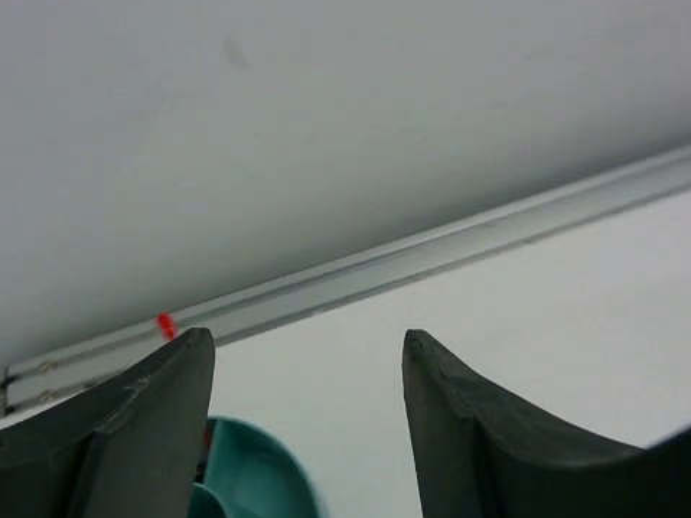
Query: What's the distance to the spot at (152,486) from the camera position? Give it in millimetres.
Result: The camera is 98 millimetres from the spot at (152,486).
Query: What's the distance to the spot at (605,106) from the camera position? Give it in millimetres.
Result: The camera is 494 millimetres from the spot at (605,106).
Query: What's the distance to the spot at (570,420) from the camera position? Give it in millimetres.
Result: The camera is 403 millimetres from the spot at (570,420).
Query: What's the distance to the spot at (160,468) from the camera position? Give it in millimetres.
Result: The camera is 102 millimetres from the spot at (160,468).
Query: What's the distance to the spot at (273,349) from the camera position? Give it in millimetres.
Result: The camera is 459 millimetres from the spot at (273,349).
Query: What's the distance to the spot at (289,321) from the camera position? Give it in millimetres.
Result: The camera is 480 millimetres from the spot at (289,321).
